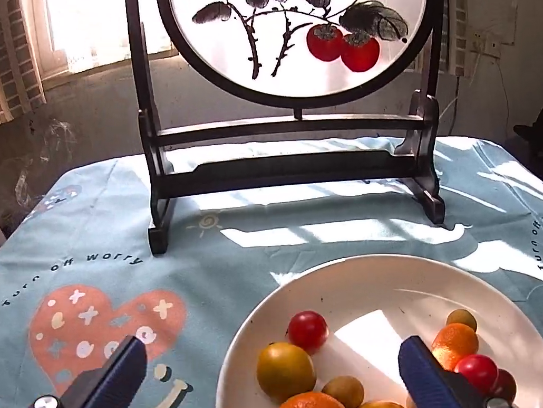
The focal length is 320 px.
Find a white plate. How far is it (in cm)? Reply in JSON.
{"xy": [375, 301], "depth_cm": 26.8}
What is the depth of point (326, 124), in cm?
35.5
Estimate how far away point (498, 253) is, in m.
0.31
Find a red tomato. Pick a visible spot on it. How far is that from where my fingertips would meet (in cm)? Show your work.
Where the fingertips would meet: pixel (270, 331), depth: about 13.1 cm
Red tomato: pixel (307, 332), depth: about 22.6 cm
Ahead = object depth - fingertip depth = 22.6 - 13.1 = 9.5 cm
Right of the fingertips: about 2.6 cm
Down from the fingertips: about 2.6 cm
Straight-line distance = sqrt(ahead^2 + right^2 + down^2) = sqrt(9.5^2 + 2.6^2 + 2.6^2) = 10.2 cm
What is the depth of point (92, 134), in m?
0.88
